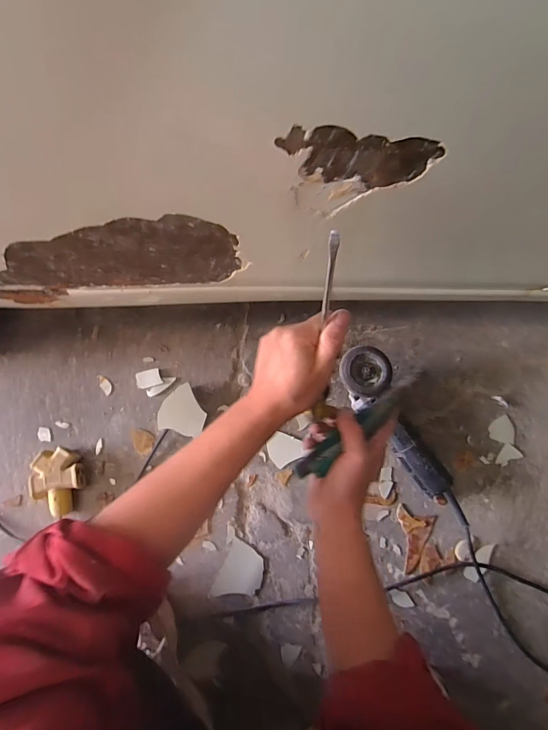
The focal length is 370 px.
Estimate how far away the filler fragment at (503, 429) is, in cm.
71.0
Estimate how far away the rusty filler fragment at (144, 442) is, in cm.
70.7
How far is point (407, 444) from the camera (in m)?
0.628
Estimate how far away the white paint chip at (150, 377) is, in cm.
74.1
